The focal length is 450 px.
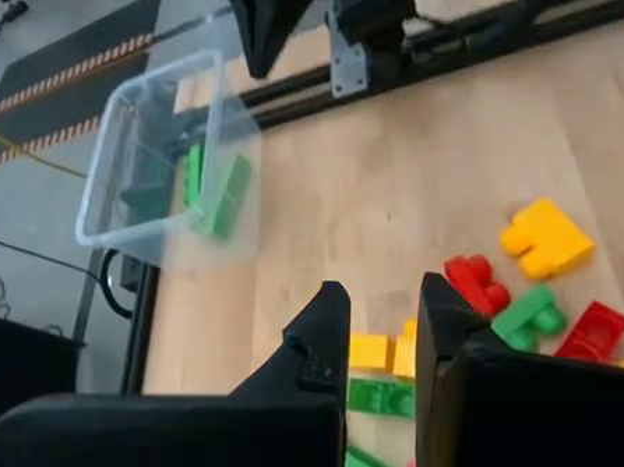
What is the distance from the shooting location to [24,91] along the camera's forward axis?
282.2 centimetres

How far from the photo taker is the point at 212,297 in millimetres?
586

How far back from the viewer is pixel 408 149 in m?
0.57

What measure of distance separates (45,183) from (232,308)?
2198 mm

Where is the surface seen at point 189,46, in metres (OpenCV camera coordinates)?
(-0.635, -0.965, 2.302)

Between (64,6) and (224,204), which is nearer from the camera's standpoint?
(224,204)

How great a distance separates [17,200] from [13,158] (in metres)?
0.35

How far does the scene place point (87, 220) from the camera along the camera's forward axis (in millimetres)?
520

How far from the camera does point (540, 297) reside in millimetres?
402

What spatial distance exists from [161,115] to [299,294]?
36.7cm

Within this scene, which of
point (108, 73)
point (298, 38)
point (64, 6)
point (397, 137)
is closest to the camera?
point (397, 137)

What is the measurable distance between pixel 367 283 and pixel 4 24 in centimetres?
417.9

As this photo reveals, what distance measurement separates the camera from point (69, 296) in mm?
1936

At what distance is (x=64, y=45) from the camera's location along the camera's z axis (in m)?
2.87

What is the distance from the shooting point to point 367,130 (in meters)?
0.60

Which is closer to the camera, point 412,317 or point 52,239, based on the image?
point 412,317

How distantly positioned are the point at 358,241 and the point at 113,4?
303.4 cm

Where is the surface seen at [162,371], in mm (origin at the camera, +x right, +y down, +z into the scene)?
(-190, 175, 566)

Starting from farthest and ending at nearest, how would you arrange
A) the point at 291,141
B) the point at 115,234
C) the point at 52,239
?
the point at 52,239 → the point at 291,141 → the point at 115,234

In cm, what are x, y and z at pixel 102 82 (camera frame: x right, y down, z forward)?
(-117.6, -84.6, 248.6)

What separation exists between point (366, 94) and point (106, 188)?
366 mm

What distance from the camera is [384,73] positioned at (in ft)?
1.97

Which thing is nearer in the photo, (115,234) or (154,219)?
(115,234)
